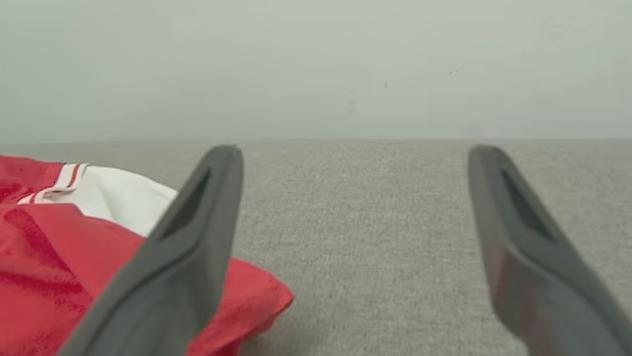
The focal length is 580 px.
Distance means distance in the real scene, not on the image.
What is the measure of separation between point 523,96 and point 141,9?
424 millimetres

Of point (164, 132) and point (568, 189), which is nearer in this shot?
point (568, 189)

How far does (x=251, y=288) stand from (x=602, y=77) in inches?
18.46

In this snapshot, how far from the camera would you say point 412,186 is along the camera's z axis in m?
0.363

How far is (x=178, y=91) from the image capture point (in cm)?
67.0

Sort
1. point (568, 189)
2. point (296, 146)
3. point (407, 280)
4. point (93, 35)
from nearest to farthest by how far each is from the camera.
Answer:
1. point (407, 280)
2. point (568, 189)
3. point (296, 146)
4. point (93, 35)

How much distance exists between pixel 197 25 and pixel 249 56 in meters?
0.066

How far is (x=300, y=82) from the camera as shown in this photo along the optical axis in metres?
0.629

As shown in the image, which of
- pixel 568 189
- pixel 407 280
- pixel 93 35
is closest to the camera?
pixel 407 280

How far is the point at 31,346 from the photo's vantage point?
0.219 metres

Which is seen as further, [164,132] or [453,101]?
[164,132]

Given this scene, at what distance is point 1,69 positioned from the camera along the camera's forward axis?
0.711 m

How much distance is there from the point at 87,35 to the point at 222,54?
0.164m

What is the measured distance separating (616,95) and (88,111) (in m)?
0.606

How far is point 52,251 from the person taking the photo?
25.1cm

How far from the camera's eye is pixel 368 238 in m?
0.318

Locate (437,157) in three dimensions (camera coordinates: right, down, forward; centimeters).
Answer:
(8.7, -1.5, 40.3)

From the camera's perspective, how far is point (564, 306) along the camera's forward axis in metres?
0.074

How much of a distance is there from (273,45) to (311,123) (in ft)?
0.327

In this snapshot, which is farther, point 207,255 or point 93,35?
point 93,35

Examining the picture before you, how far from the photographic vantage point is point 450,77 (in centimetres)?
58.8

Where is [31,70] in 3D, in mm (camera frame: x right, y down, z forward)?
(-344, -131, 702)

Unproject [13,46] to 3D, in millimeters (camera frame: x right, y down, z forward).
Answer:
(-361, -159, 690)
